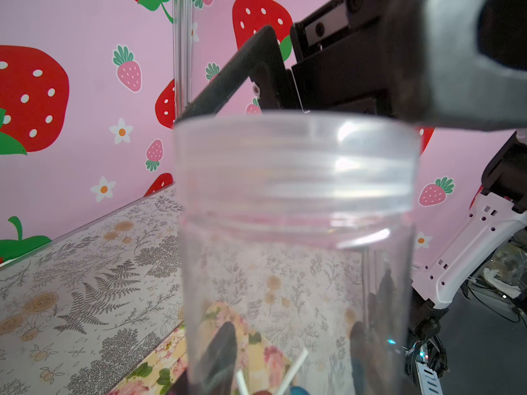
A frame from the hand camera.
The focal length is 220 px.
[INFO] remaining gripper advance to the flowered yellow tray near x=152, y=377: 5 in
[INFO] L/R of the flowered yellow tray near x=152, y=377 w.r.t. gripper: Left
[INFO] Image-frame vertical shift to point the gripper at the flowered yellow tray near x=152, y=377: Down
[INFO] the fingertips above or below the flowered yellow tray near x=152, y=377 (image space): Above
